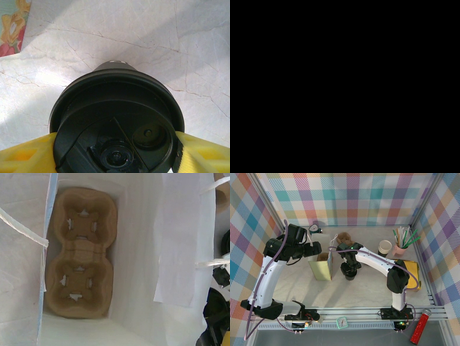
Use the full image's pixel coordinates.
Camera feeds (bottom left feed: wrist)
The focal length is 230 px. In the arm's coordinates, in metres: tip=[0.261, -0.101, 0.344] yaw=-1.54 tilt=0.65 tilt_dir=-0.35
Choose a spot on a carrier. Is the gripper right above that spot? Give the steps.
Carrier: pixel (80, 252)
Going straight down, the gripper lands at: (56, 303)
Error right in the picture ≈ 0.036 m
Error up in the picture ≈ 0.080 m
Picture right, in the arm's axes = (cos(yaw), sin(yaw)) = (cos(-1.54), sin(-1.54)) = (0.031, -1.000)
Picture up, in the arm's axes = (-sin(yaw), cos(yaw)) = (1.000, 0.031)
Move = error right · picture right + error up · picture up = 0.036 · (0.031, -1.000) + 0.080 · (1.000, 0.031) = (0.081, -0.034) m
Target = tip + move = (0.261, -0.101) + (0.081, -0.034) = (0.342, -0.135) m
Length of the move = √(0.081² + (-0.034)²) = 0.088 m
Lined up (within 0.02 m)? 0.088 ≥ 0.02, so no
